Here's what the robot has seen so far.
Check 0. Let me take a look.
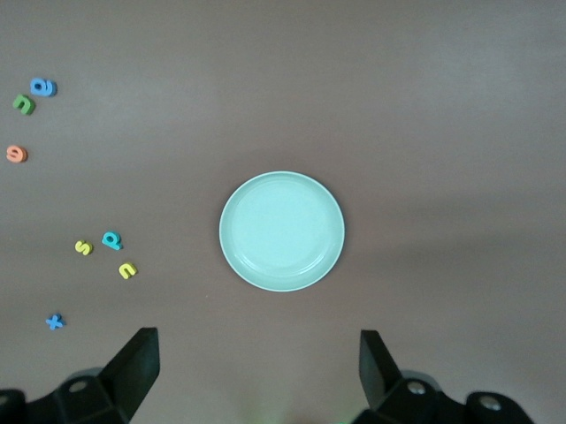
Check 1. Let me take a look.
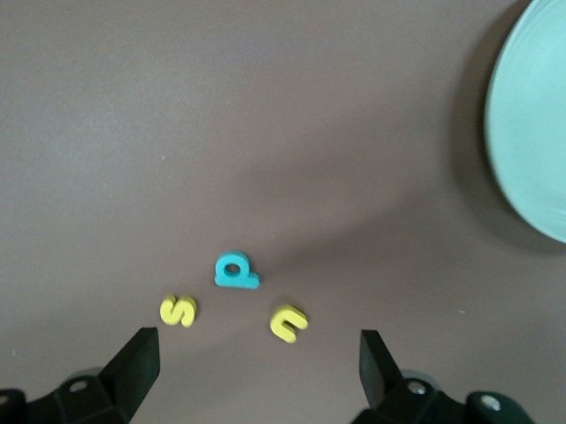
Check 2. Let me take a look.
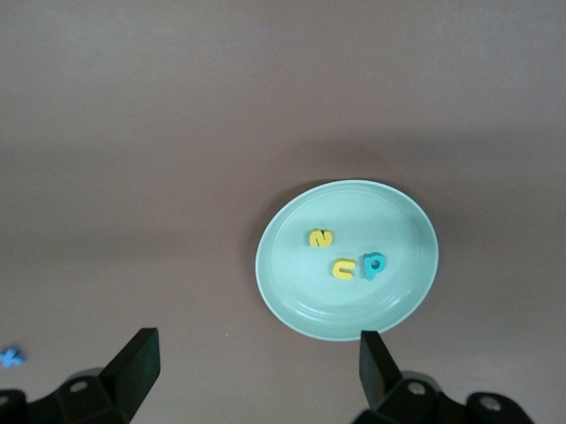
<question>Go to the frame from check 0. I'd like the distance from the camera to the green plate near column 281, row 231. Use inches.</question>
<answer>22.1</answer>
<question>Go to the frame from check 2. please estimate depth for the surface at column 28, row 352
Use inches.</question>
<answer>17.2</answer>
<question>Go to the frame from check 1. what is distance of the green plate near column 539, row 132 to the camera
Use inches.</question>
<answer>9.4</answer>
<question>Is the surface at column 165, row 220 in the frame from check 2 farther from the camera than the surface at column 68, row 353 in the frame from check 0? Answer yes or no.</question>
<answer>no</answer>
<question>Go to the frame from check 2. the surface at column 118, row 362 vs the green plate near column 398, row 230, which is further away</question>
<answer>green plate near column 398, row 230</answer>
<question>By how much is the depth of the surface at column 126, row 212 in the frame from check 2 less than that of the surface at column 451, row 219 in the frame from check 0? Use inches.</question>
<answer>7.2</answer>
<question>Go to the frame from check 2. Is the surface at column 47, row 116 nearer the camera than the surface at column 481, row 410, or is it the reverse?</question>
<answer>surface at column 481, row 410</answer>
